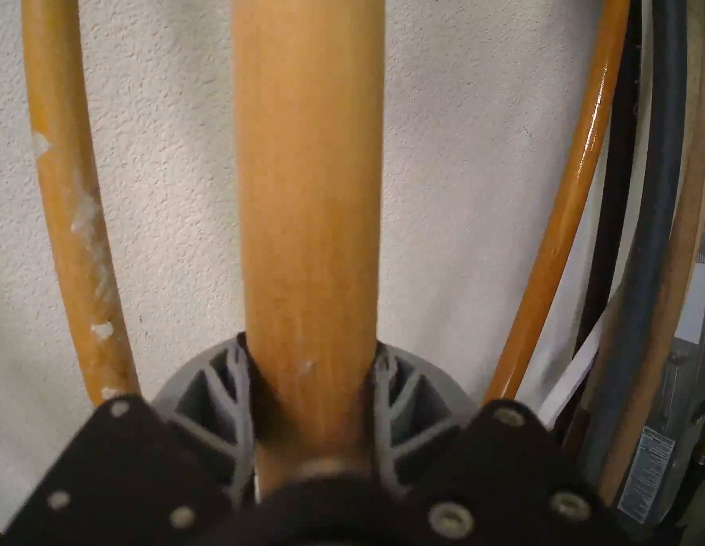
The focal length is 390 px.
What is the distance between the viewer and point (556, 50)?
0.35 m

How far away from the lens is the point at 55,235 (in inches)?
5.20

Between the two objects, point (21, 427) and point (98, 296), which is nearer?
point (98, 296)

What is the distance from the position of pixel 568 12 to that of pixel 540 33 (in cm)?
4.7

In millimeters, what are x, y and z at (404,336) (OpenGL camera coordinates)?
(59, -71, -436)

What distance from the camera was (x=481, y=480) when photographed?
0.219 feet

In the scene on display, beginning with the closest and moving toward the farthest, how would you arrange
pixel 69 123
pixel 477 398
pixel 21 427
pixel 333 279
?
1. pixel 333 279
2. pixel 69 123
3. pixel 21 427
4. pixel 477 398

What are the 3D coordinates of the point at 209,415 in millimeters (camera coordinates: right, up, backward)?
(-36, -37, -97)

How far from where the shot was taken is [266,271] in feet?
0.32

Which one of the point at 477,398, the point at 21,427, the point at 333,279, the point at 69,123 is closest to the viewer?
the point at 333,279

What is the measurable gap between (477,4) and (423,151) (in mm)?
134

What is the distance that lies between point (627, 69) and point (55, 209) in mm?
484

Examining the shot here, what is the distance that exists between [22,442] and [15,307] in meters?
0.15

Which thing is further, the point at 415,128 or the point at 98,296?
the point at 415,128

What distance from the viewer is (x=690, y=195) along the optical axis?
1.108ft

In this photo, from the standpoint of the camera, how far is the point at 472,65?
32.4 cm

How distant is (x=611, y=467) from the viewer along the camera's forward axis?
1.394 ft

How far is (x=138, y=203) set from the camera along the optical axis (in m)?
0.26

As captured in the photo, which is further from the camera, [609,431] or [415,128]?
[609,431]

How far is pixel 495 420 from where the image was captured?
0.08m

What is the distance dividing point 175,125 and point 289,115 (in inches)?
8.02

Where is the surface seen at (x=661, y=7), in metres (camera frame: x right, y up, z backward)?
(0.268, 0.217, -0.263)

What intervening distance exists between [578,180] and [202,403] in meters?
0.30
